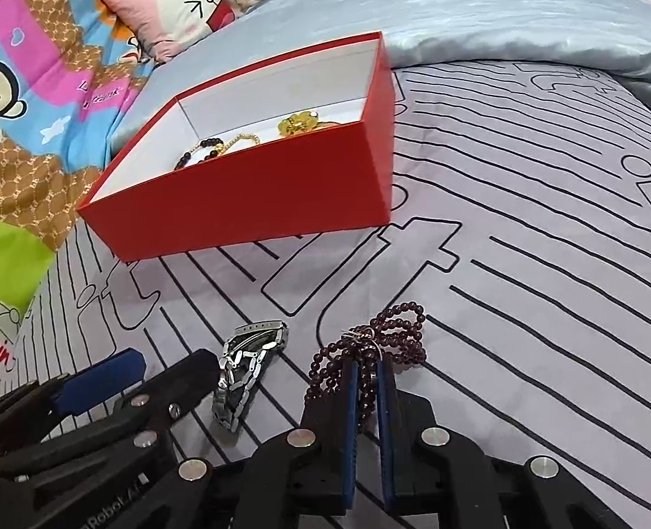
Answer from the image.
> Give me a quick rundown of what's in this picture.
A black gripper is at a string of dark red beads on a line-patterned bed sheet, with a silver watch and an open red box of jewelry nearby.
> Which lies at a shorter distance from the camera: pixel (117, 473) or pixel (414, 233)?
pixel (117, 473)
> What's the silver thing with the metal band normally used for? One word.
Timekeeping
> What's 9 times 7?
63
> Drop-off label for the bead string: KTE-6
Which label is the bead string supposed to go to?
KTE-6
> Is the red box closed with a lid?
No, it's open
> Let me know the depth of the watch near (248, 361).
Roughly 6.4 in.
